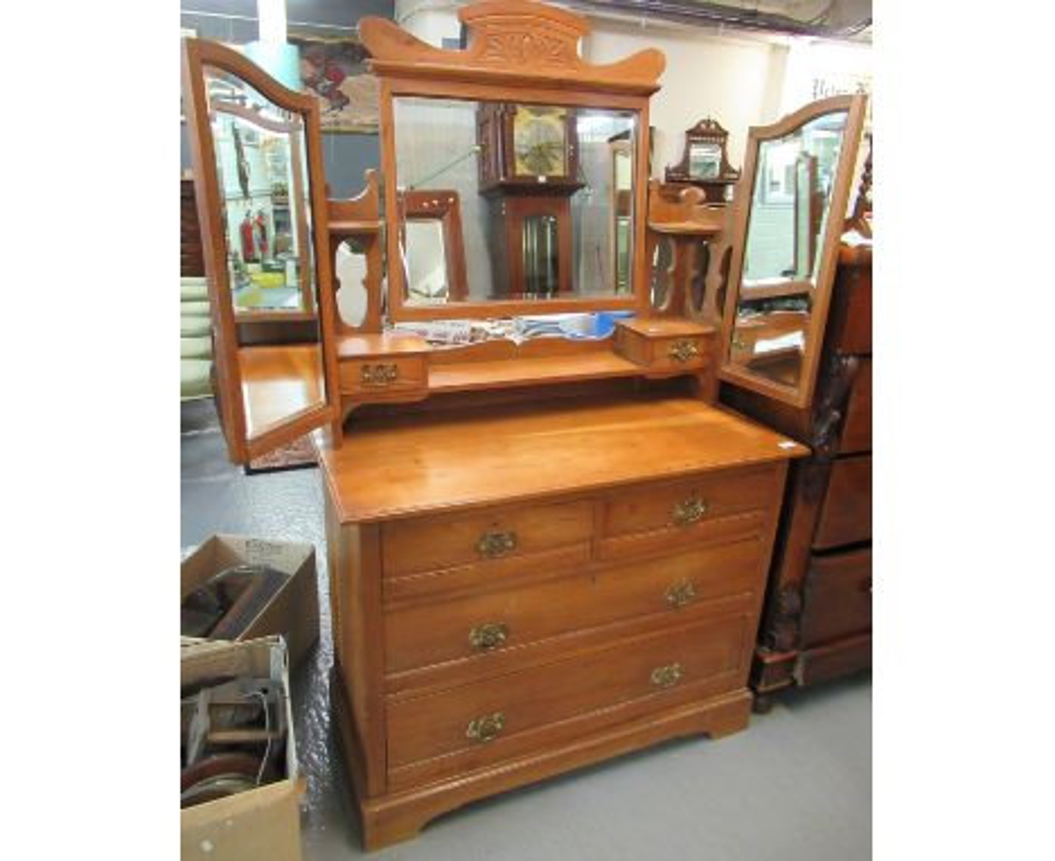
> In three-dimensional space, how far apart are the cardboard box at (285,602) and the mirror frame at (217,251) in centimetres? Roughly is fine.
112 cm
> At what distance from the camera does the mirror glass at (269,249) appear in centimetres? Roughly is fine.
150 cm
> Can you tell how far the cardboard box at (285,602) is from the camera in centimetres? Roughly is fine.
210 cm
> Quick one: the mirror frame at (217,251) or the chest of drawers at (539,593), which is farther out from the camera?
the chest of drawers
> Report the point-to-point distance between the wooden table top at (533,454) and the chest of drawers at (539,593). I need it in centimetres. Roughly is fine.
28 cm
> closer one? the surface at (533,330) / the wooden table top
the wooden table top
